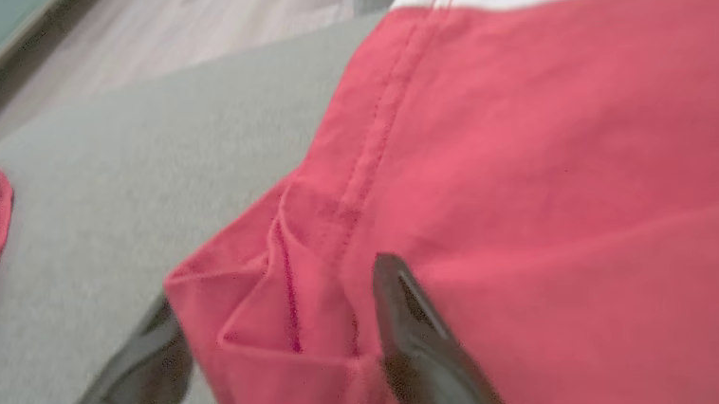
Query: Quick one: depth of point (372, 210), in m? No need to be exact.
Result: 0.11m
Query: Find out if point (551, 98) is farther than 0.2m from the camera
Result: no
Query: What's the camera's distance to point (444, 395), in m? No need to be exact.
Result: 0.07m
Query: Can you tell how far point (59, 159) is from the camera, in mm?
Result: 311mm
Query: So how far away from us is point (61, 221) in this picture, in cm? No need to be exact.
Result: 25cm
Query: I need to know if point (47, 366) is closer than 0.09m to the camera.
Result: no
